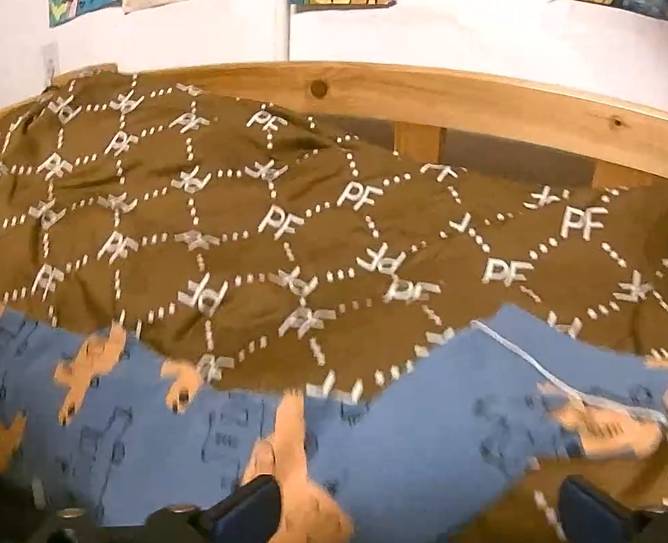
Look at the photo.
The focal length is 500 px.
[request] For this image, determine the depth of the bed rail at column 483, row 97. [centimetres] Digits only.
[reply] 41.9
[request] I need the actual distance from the bed rail at column 483, row 97 to the brown bedspread at column 348, row 233, not the on-screen one. [centimetres] Digits only.
[reply] 17.0
[request] Any idea how far the pants at column 415, row 436 is from pixel column 488, row 540? [centimetres] Digits only.
[reply] 6.0
[request] Give me the range from the camera to pixel column 488, row 540. [centimetres] Digits only.
[reply] 19.8
[request] So how far away from us is the pants at column 415, row 436 in this picture? [centimetres] Digits only.
[reply] 22.4
[request] Checking: how far is pixel column 388, row 191 from my camera right now? [centimetres] Digits only.
[reply] 43.8
[request] How far apart, point to point, are pixel column 388, row 191 and pixel column 327, row 267? [centimetres] Digits only.
[reply] 9.0
